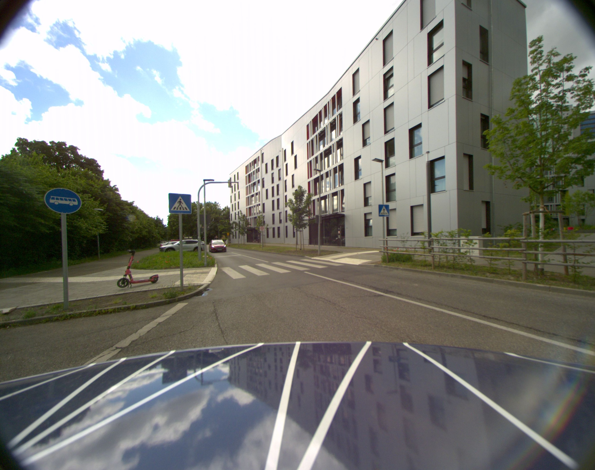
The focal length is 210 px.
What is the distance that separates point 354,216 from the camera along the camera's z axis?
21001mm

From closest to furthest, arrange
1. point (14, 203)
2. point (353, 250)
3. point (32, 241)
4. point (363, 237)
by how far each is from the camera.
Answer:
point (14, 203)
point (32, 241)
point (353, 250)
point (363, 237)

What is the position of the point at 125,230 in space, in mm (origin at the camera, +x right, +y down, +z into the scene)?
(-17894, -647, 21642)

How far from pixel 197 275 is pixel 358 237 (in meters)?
15.1

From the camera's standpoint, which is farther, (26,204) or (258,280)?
(26,204)

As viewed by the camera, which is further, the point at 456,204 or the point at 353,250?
the point at 353,250

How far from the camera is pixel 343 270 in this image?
9458mm

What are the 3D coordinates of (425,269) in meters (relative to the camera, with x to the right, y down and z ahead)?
(4.97, 1.23, 8.15)

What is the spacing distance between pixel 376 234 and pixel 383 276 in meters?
11.2

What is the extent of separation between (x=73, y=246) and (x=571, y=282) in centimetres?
2494

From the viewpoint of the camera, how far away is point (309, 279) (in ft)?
26.1

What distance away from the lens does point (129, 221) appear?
20.5m

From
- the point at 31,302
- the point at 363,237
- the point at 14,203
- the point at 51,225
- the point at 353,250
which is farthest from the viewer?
the point at 363,237

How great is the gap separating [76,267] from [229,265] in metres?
9.06

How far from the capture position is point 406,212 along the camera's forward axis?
1548 cm

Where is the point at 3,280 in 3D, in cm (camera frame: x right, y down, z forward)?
(-1293, 189, 915)

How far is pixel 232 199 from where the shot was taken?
215ft

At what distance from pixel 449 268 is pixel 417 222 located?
27.3 ft

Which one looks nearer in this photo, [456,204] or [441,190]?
[456,204]

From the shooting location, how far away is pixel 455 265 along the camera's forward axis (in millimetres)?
7363

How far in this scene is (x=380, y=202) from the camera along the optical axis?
17733 mm

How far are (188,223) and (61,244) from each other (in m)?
27.7

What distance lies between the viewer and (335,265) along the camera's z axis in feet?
37.0
